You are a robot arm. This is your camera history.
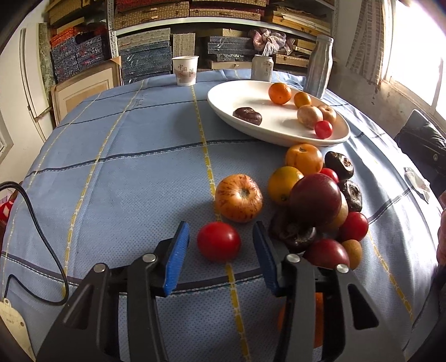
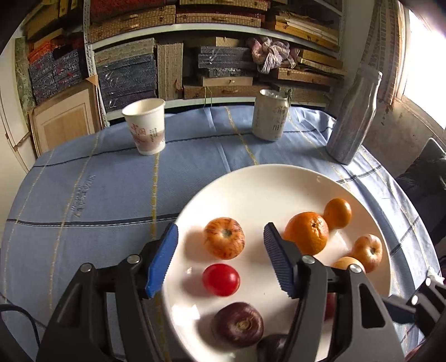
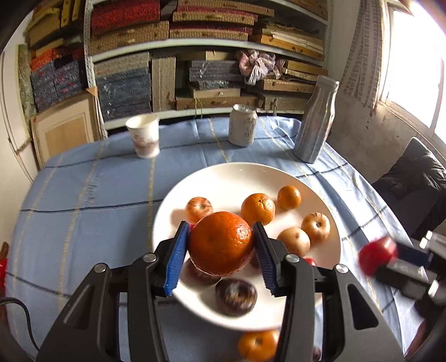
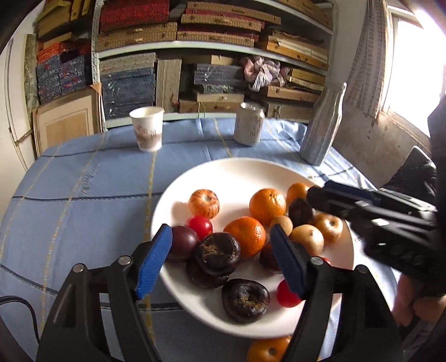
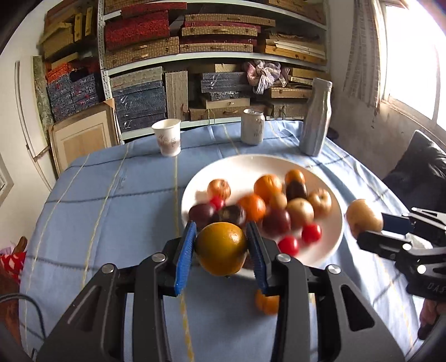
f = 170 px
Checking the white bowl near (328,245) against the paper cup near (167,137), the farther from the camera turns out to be the paper cup.
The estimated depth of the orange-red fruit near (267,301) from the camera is 140 mm.
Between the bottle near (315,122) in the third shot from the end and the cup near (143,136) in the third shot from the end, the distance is 373 mm.
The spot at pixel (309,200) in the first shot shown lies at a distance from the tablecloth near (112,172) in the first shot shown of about 211 mm.
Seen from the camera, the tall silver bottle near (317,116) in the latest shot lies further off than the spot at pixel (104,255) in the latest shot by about 156 mm.
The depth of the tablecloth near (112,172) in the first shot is 182 mm.
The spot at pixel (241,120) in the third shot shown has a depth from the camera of 364 mm.
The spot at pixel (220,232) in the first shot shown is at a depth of 111 mm.
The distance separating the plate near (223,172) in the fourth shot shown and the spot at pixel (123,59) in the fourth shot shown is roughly 1141 mm.
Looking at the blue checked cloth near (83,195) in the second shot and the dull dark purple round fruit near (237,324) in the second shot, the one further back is the blue checked cloth.
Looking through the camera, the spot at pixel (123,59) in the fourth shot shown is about 768 mm away.
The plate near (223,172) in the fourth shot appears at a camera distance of 266 mm.
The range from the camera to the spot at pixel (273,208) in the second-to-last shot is 197 mm.
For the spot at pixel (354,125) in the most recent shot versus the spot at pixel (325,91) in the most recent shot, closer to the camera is the spot at pixel (325,91) in the most recent shot.
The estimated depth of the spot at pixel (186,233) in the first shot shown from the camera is 109 mm.
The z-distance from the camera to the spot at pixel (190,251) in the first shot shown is 128 mm.
